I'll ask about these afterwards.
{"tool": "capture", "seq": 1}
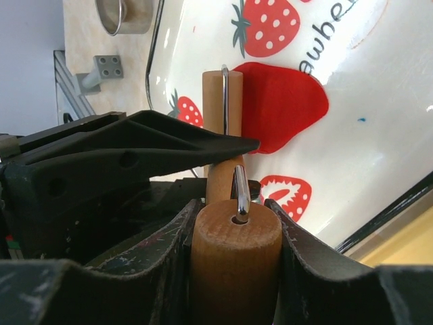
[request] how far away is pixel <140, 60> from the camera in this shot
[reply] ~37.1 centimetres.
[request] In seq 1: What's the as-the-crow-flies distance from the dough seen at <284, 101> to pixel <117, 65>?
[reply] ~28.9 centimetres.
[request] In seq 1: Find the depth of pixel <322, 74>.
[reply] ~18.1 centimetres.
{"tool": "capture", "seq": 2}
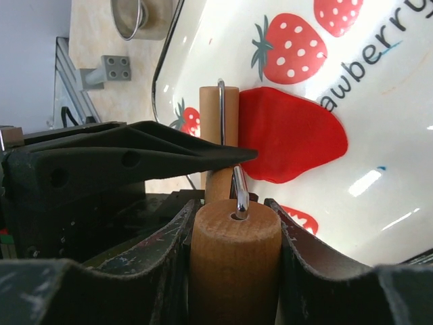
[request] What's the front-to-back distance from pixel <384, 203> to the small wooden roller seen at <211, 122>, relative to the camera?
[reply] ~3.5 centimetres.
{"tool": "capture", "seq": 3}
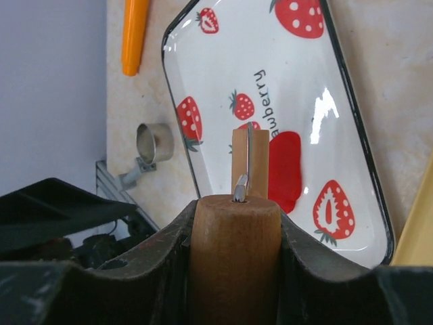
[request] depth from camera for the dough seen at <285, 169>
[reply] ~32.1 centimetres.
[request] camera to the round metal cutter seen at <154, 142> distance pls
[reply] ~48.2 centimetres.
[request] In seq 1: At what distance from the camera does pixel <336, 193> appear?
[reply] ~19.3 centimetres.
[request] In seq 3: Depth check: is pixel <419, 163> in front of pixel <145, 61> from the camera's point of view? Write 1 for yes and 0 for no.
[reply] 1
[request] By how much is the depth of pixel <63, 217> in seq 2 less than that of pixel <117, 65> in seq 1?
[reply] 27.6 centimetres.
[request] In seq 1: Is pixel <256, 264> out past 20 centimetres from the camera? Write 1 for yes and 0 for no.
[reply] 0
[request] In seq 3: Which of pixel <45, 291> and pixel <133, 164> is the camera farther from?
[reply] Pixel <133, 164>.
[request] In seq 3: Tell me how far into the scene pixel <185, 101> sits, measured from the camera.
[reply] ~44.7 centimetres.
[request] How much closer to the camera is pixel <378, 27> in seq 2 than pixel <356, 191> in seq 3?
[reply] 11.3 centimetres.
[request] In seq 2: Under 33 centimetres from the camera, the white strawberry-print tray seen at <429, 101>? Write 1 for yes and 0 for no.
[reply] 1
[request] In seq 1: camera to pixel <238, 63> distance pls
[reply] ~23.7 centimetres.
